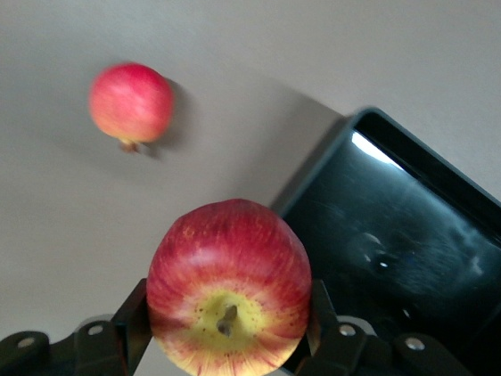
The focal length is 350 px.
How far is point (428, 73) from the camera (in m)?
0.363
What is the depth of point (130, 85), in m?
0.312
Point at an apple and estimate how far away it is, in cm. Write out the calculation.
Pixel: (229, 288)
Opposite edges: (147, 302), (311, 281)
Size in pixels = √((311 - 147)² + (302 - 281)²) = 165 px
Actual size ≈ 6.6 cm
Depth = focal length × actual size / size in pixels = 350 × 6.6 / 165 = 14.0 cm
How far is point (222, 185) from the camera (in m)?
0.398
